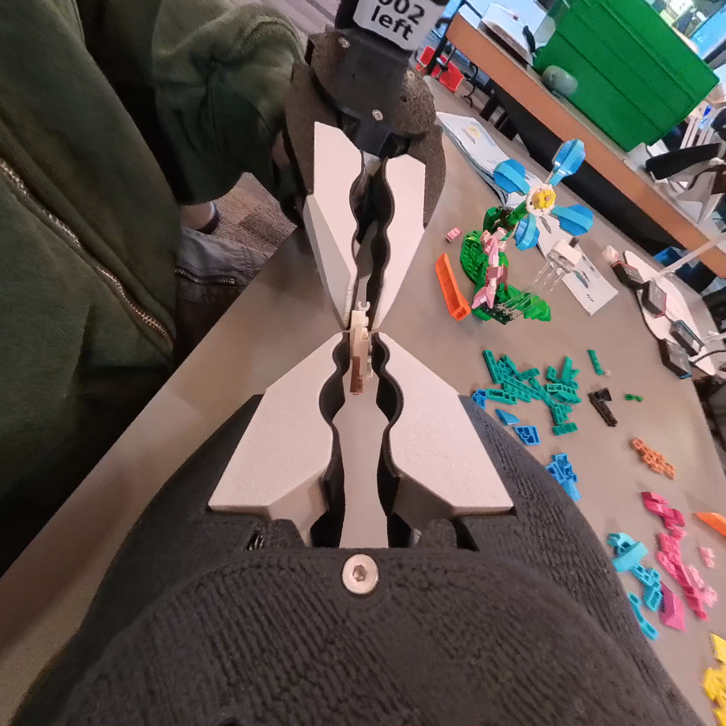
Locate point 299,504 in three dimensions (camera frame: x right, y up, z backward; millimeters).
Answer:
(-14, -31, -67)

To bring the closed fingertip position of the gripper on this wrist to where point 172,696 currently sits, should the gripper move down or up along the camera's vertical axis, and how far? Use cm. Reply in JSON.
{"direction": "down", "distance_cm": 5.6}

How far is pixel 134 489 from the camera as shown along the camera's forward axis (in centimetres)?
13.9

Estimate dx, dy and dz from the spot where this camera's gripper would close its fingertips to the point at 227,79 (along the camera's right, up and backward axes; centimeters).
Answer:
(-8.8, 17.1, -4.6)

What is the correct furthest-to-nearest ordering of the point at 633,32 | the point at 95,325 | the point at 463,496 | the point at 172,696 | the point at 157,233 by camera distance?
the point at 633,32 > the point at 157,233 > the point at 95,325 > the point at 463,496 > the point at 172,696

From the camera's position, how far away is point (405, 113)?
0.550 ft

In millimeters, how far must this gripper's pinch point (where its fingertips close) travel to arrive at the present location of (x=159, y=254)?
137

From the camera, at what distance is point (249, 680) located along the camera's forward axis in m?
0.04

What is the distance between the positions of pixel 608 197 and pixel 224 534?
853mm

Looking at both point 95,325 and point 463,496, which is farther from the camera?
point 95,325

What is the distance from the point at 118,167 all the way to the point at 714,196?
3.084ft

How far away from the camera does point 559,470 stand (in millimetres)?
254

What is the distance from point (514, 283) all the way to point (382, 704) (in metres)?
0.39

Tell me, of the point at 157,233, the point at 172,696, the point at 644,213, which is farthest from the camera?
the point at 644,213

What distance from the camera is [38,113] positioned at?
0.11 m

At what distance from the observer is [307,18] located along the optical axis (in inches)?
82.78

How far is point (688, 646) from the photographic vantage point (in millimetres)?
238

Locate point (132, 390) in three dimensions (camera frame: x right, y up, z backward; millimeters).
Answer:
(-136, -16, -179)

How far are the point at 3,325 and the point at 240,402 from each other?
0.314ft

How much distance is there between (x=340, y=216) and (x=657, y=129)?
792mm

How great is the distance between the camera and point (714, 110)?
0.56 metres

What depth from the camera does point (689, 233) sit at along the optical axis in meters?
0.60

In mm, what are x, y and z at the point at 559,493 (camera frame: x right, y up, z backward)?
(43, -29, -67)

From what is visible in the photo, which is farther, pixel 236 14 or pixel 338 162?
pixel 236 14

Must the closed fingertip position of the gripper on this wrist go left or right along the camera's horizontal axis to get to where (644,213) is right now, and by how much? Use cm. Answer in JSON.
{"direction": "right", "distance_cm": 57.1}

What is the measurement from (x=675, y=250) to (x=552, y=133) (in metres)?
0.49

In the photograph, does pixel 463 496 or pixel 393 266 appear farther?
pixel 393 266
